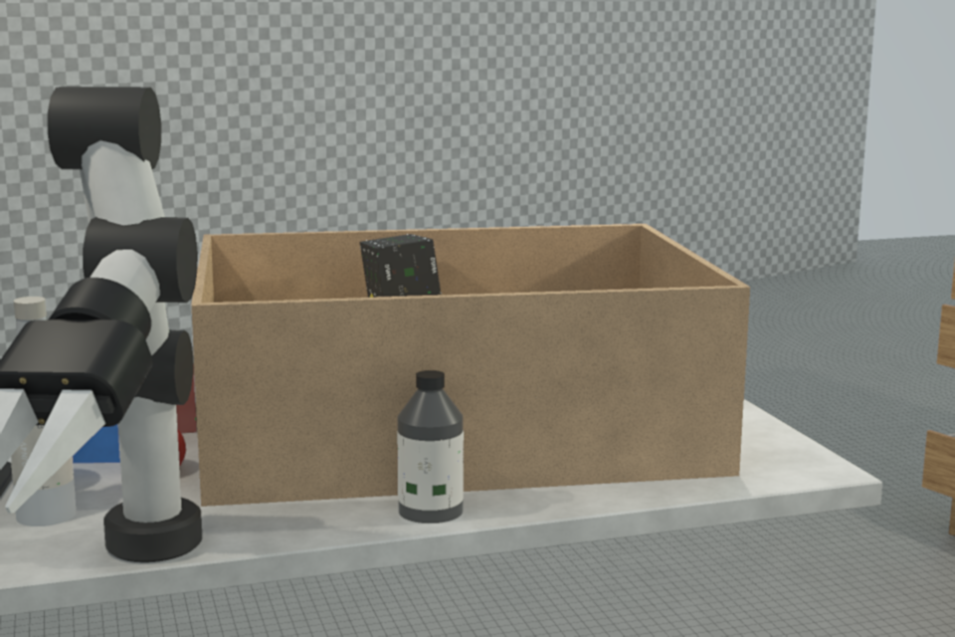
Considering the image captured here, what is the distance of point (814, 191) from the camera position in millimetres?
6248

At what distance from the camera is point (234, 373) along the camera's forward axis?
1.382m

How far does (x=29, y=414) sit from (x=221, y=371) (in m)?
0.406

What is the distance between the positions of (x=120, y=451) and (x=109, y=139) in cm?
32.6

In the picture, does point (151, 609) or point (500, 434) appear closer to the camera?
point (500, 434)

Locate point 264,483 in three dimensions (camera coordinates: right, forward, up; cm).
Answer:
(-22.8, 141.6, -17.6)

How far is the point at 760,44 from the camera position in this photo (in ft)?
19.153

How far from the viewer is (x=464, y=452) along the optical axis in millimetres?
1445

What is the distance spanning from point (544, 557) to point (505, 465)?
172.9cm

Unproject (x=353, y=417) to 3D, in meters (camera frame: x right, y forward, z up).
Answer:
(-0.132, 1.415, -0.106)

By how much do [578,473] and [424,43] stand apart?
11.665 ft

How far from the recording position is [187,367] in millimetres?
1282

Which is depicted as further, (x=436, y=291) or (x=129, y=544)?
(x=436, y=291)

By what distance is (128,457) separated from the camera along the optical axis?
1.268 meters

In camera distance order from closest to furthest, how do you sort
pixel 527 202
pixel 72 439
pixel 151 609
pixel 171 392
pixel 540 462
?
1. pixel 72 439
2. pixel 171 392
3. pixel 540 462
4. pixel 151 609
5. pixel 527 202

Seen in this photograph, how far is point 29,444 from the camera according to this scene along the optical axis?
1335 mm

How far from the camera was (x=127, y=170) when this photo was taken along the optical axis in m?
1.110

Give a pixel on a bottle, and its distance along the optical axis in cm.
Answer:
(430, 454), 135.1 cm
